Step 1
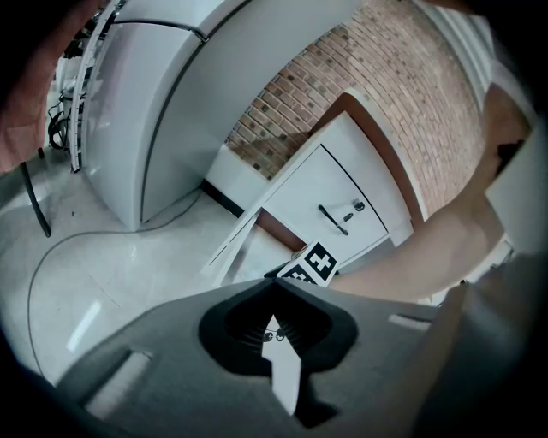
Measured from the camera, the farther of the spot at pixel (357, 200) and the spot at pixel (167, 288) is the spot at pixel (167, 288).
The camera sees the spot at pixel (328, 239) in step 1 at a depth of 32.9cm.
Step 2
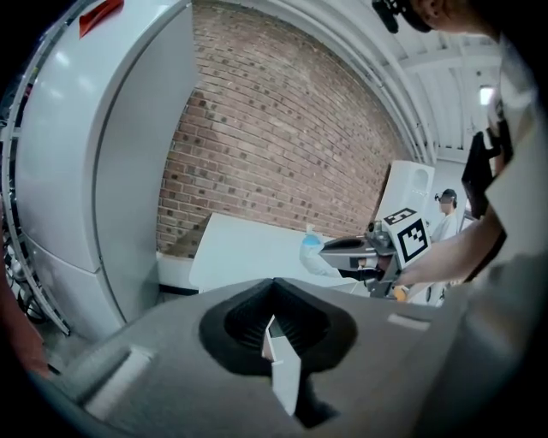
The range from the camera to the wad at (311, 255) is 19.8cm.
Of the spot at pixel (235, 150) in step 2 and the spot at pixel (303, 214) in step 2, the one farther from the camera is the spot at pixel (303, 214) in step 2.
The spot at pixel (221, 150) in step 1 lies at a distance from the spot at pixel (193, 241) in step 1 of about 55.5cm.
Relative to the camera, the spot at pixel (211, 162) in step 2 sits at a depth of 70.7cm.
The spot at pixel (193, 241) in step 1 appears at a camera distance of 59.0cm.
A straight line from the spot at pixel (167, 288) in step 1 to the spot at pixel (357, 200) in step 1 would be 69.6cm long.
